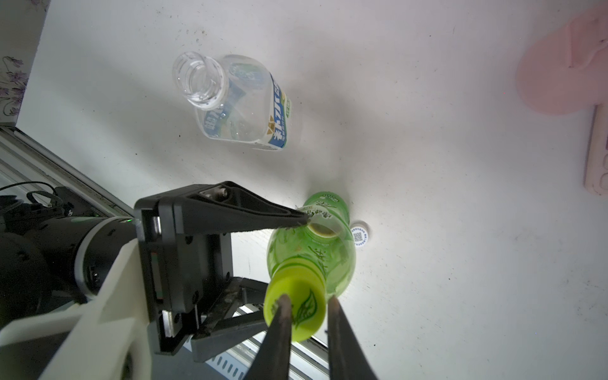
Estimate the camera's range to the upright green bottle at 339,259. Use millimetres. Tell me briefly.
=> The upright green bottle at 339,259 lies at roughly 145 millimeters from the camera.
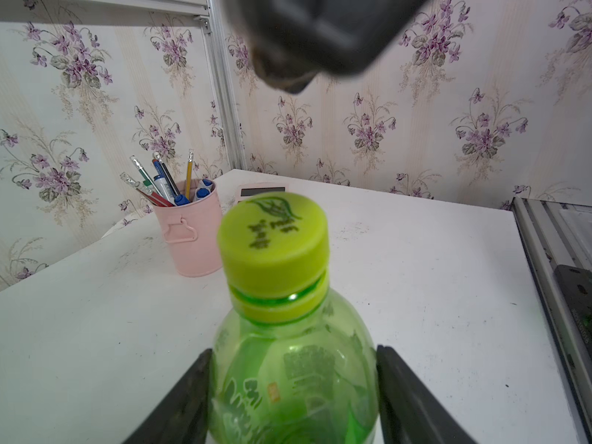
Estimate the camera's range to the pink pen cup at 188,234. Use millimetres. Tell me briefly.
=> The pink pen cup at 188,234 lies at roughly 347 millimeters from the camera.
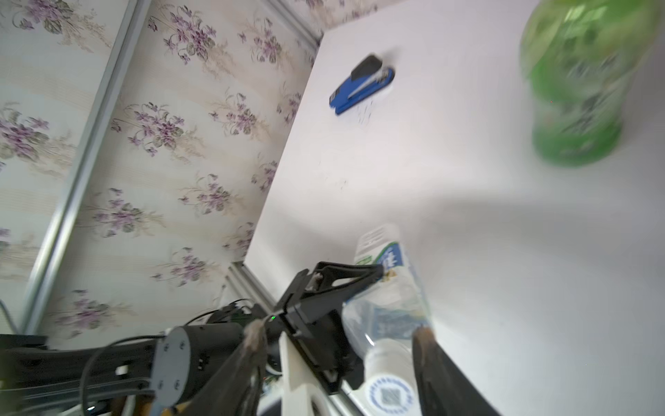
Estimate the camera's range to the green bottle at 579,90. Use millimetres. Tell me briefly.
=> The green bottle at 579,90 lies at roughly 161 millimeters from the camera.
